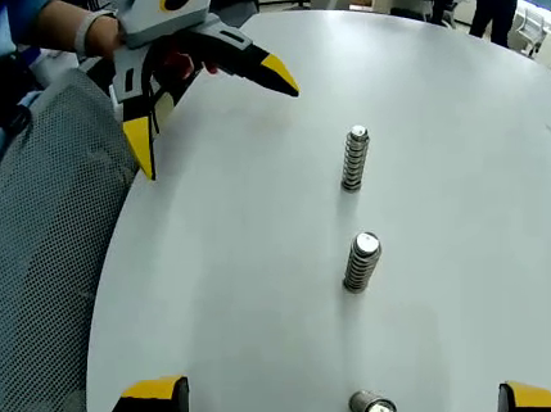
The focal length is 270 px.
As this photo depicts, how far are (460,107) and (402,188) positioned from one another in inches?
7.77

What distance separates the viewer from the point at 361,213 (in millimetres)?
210

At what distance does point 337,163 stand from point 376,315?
0.140 meters

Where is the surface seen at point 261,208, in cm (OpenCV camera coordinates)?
(-1.2, 0.2, 22.5)

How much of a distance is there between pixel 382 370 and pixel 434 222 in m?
0.127

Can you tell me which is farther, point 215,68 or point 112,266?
point 215,68

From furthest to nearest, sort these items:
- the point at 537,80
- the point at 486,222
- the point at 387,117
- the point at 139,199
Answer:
the point at 537,80 > the point at 387,117 > the point at 139,199 > the point at 486,222

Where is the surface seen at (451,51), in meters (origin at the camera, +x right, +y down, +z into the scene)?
(0.337, -0.350, 0.422)

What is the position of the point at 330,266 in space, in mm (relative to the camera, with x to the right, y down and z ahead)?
(39, 43, 187)

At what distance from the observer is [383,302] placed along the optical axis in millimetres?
166

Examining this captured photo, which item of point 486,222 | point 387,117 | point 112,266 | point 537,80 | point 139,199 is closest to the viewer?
point 486,222

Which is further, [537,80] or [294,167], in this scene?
[537,80]

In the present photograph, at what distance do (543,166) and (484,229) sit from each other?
184mm

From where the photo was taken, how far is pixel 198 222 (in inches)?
8.88

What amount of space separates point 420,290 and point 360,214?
0.076 m

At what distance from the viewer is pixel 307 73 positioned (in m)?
0.355

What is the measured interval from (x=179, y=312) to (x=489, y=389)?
23.6 cm

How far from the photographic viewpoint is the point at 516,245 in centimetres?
17.2

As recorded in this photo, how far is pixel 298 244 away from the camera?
0.660 ft

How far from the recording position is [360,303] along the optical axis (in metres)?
0.168

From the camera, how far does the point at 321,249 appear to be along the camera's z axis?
196mm

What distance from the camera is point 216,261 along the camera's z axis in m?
0.203

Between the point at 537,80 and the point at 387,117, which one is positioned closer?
the point at 387,117
